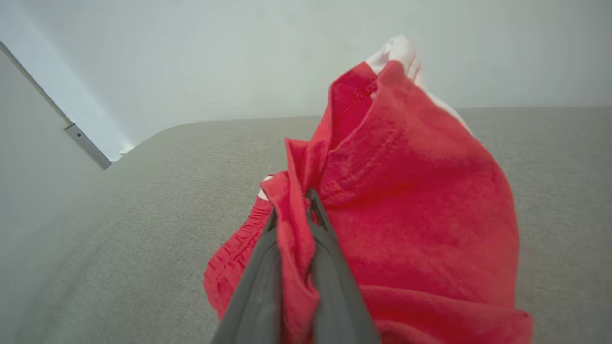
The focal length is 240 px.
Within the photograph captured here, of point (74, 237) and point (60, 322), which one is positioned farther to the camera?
point (74, 237)

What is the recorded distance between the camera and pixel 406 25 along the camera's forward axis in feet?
1.30

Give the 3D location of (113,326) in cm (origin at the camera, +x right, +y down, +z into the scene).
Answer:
(-18.5, 13.1, 21.3)

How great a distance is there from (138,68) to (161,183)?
22.05 inches

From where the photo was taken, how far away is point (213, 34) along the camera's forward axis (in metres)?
0.54

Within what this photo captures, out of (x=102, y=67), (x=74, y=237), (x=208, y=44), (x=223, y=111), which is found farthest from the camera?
(x=102, y=67)

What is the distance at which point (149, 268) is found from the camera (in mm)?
247

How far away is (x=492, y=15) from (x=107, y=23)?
0.93 m

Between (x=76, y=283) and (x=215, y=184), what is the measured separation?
8.11 inches

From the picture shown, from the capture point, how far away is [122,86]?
78.2 centimetres

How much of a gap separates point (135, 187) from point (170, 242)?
0.695 ft

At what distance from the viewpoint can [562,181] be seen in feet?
0.60

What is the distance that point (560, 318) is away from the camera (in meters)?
0.12

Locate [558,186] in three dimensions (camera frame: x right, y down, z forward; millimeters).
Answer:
(208, -3, 182)

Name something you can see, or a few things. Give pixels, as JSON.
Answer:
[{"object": "red garment", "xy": [406, 201]}]

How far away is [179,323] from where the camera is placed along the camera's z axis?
0.636ft

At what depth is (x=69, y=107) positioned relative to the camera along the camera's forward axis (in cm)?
81.3

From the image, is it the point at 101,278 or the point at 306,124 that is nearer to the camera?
the point at 101,278
